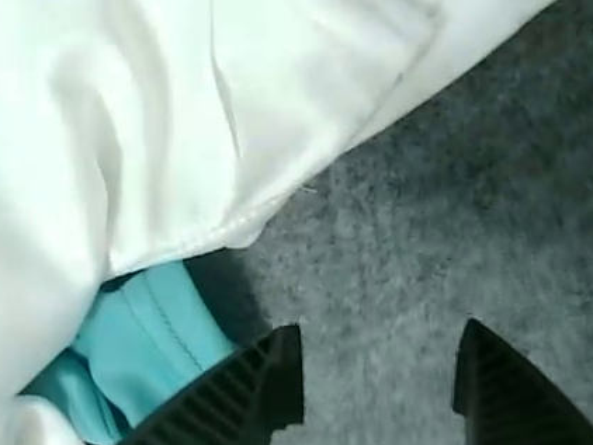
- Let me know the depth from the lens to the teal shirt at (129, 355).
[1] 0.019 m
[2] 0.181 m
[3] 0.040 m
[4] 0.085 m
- 2
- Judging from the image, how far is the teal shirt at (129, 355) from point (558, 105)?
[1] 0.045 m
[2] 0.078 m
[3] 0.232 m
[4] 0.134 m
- 4
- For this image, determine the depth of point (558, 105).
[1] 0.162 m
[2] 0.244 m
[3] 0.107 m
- 1
